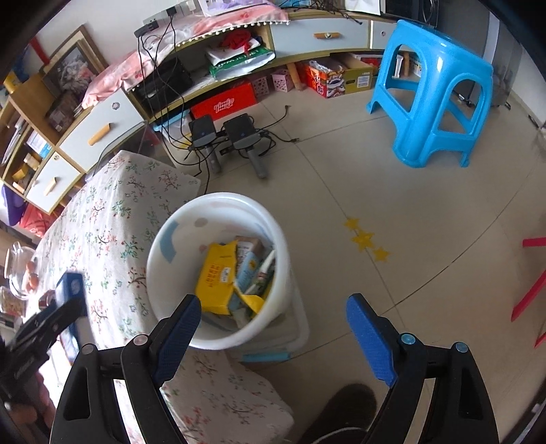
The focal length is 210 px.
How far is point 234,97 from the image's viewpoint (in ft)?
2.426

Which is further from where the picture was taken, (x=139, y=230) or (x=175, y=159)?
(x=175, y=159)

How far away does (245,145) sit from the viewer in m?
0.573

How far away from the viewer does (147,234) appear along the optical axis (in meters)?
0.288

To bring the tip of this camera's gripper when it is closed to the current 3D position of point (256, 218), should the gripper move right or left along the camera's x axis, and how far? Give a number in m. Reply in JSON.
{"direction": "left", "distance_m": 0.024}

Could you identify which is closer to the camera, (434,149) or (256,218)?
(256,218)

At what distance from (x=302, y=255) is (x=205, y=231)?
285 millimetres

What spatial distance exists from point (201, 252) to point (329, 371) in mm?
390

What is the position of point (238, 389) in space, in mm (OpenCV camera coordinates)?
(-60, 246, 281)

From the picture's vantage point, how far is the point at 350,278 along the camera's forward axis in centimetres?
48.7

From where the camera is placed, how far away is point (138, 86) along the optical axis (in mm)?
466

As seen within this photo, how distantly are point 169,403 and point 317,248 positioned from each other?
1.519 feet

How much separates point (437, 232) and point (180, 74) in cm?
100.2

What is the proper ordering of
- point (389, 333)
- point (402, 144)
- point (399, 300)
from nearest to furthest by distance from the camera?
point (389, 333) → point (399, 300) → point (402, 144)

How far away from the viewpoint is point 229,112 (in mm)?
793

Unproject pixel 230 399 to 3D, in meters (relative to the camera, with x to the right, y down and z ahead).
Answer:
(-0.065, 0.239, 0.246)

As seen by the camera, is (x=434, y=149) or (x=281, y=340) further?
(x=434, y=149)

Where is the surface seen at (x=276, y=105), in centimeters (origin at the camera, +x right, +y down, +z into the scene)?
(1.0, -58.6, 78.0)

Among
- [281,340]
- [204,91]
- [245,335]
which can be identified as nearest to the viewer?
[245,335]

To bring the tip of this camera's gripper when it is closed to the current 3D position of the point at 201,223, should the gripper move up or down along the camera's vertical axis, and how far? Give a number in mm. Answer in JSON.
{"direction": "up", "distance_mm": 61}

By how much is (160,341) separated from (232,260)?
238 millimetres

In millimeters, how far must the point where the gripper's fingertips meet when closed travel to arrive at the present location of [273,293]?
71

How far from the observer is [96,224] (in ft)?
0.922

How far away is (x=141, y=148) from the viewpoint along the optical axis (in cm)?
43.0

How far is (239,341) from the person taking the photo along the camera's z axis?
19.2cm

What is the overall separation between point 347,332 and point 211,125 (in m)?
0.745

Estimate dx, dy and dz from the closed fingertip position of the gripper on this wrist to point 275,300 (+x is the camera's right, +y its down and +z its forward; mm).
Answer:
(0, 21, 68)
